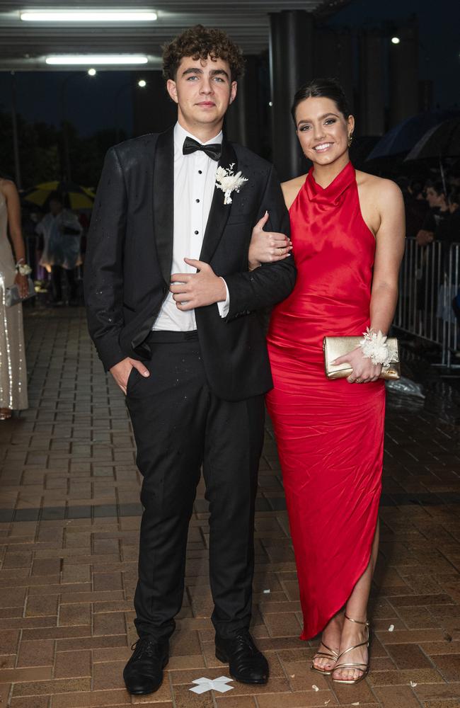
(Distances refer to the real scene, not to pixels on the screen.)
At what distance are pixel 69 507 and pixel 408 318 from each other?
7.37 metres

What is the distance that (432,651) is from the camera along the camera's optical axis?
12.8ft

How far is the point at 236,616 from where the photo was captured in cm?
377

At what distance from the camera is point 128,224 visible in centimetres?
351

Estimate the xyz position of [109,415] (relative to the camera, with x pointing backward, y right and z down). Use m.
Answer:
(-8.77, -1.10, 0.56)

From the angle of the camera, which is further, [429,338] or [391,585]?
[429,338]

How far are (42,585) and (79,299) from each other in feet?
49.3

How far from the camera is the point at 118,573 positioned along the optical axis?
482 centimetres

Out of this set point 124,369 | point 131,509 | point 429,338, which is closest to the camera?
point 124,369

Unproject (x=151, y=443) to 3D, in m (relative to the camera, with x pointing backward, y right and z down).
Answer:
(-3.62, -0.30, 0.34)

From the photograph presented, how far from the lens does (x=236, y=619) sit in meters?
3.78

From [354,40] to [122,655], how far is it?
2327 inches

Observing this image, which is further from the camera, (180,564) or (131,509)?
(131,509)

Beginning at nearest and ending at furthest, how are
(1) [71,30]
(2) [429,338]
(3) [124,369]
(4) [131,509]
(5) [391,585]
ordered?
(3) [124,369] < (5) [391,585] < (4) [131,509] < (2) [429,338] < (1) [71,30]

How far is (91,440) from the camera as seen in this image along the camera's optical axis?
7.79 m

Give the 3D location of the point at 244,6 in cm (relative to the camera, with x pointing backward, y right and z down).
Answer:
(-1542, 23, -557)

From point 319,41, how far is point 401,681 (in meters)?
41.9

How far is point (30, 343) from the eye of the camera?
13.4 metres

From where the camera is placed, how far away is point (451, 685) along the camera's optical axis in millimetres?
3629

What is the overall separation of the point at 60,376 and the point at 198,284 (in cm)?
764

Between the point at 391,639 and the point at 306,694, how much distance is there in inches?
24.1

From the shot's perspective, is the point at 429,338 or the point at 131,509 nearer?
the point at 131,509

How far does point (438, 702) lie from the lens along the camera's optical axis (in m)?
3.50
